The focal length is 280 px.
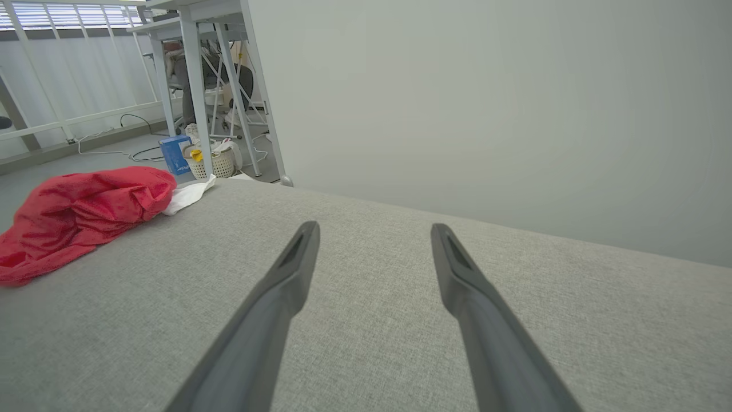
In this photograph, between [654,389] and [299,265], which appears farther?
[654,389]

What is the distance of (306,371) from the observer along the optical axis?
0.178m

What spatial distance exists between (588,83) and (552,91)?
0.134 feet

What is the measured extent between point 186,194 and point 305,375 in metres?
0.367

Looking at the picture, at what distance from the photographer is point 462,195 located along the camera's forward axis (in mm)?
524

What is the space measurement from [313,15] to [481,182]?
17.20 inches

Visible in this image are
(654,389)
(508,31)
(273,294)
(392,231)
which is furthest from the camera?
(508,31)

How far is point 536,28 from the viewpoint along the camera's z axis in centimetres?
36.2

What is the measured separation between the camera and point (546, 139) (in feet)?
1.358

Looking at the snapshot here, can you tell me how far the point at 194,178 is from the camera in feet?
4.643

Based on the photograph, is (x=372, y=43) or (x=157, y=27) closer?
(x=372, y=43)

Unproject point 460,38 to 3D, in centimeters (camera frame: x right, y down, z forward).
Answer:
(14.3, -24.7, 41.3)

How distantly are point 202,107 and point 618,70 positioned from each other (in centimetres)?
115.1

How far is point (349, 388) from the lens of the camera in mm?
166

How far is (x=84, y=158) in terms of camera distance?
1911 millimetres

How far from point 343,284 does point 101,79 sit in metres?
2.937

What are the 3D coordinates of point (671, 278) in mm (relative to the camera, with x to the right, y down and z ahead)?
(264, 64, 228)

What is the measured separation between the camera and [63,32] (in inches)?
72.72

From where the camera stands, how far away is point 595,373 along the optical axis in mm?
162

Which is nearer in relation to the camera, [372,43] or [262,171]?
[372,43]

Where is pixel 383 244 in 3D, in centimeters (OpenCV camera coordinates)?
(2.0, 4.1, 29.0)

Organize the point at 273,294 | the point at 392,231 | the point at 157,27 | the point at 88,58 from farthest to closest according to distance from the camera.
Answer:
the point at 88,58 → the point at 157,27 → the point at 392,231 → the point at 273,294

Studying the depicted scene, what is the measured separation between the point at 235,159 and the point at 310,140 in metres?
0.911
